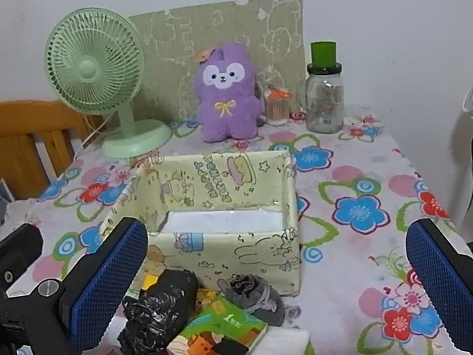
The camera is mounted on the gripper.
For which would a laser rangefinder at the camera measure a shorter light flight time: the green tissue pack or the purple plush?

the green tissue pack

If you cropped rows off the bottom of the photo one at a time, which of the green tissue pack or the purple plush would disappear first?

the green tissue pack

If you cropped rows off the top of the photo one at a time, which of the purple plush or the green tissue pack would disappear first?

the purple plush

